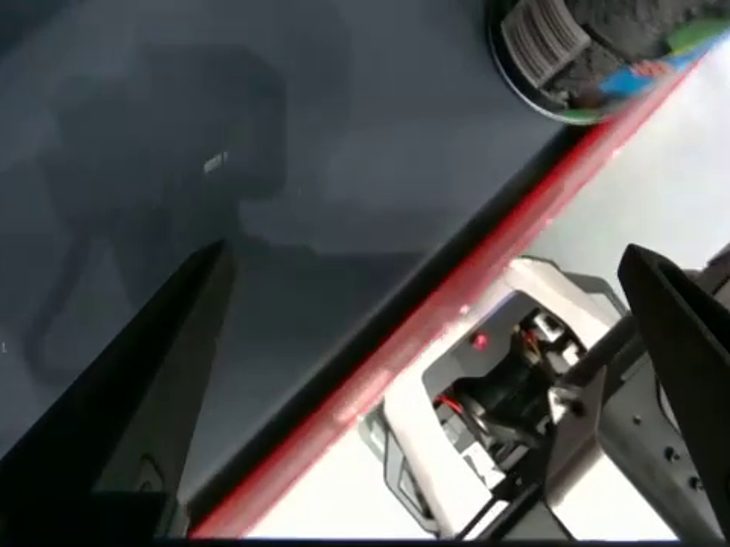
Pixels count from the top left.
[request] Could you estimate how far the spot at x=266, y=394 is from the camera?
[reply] 16.2 cm
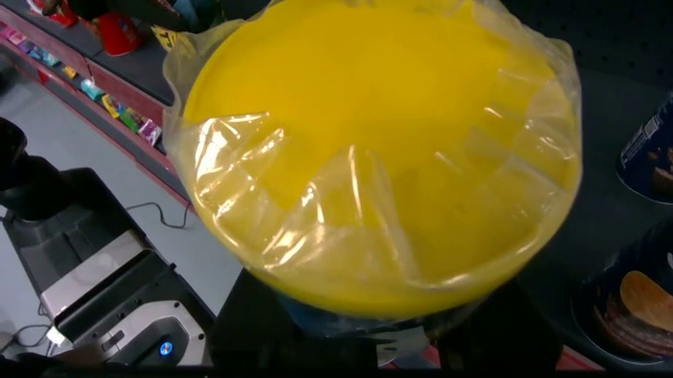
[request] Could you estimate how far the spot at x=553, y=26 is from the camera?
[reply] 37.1 cm
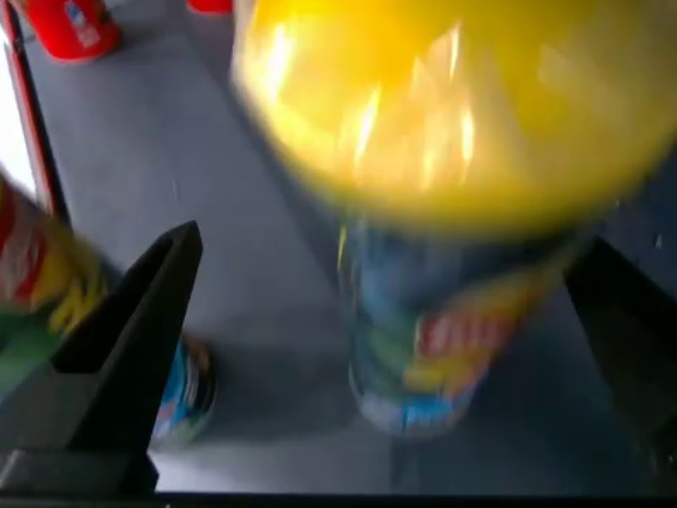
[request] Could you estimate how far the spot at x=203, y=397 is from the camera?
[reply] 22.5 cm
